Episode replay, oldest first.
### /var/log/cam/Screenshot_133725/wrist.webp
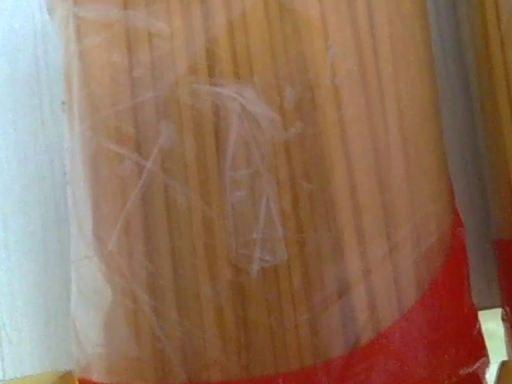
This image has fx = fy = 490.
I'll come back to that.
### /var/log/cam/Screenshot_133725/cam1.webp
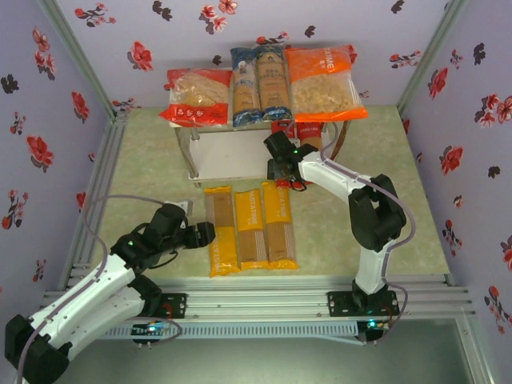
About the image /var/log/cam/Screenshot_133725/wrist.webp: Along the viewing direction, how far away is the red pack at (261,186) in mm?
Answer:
76mm from the camera.
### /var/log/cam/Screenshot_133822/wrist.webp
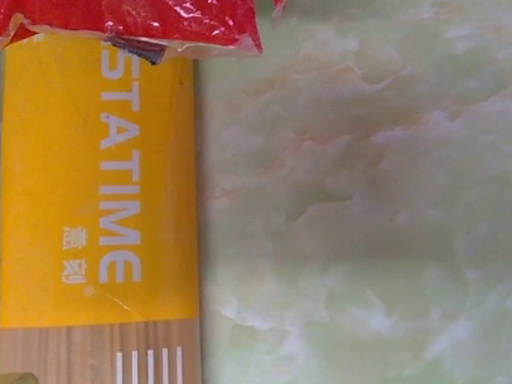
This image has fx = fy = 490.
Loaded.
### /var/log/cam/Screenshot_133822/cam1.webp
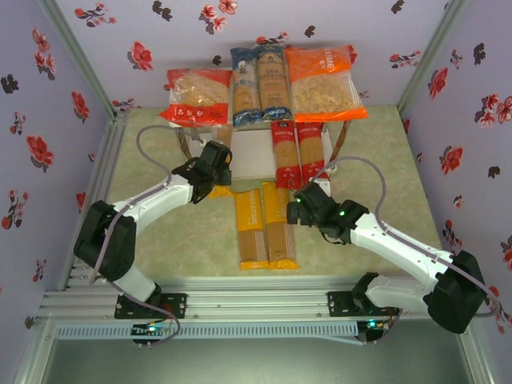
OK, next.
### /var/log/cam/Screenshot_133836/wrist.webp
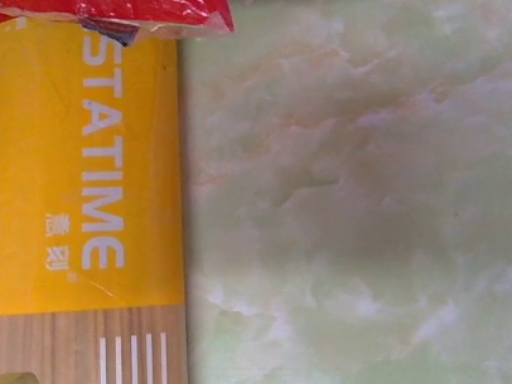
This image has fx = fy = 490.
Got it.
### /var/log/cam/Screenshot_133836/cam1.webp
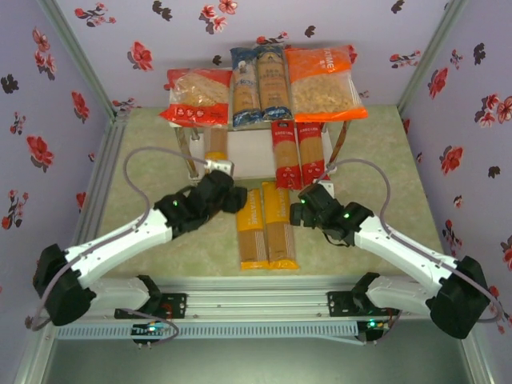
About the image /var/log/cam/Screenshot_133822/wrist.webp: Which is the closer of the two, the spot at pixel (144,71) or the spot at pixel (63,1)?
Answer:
Going with the spot at pixel (63,1).
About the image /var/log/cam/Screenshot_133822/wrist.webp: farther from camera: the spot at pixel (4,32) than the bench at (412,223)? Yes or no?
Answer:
No
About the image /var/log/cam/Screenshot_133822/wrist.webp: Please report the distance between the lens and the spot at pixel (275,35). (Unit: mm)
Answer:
About 230mm from the camera.
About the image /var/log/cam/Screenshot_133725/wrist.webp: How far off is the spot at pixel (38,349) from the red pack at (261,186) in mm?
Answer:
72mm
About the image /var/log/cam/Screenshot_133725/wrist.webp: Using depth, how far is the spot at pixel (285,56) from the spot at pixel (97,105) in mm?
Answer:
Just about 31mm.
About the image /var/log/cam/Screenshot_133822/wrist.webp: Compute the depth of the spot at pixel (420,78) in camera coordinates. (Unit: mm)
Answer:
Close to 218mm.
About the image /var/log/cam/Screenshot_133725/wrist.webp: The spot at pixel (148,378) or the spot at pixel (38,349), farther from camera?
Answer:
The spot at pixel (38,349) is farther.
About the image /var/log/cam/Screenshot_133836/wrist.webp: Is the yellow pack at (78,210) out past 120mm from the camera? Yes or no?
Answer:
Yes
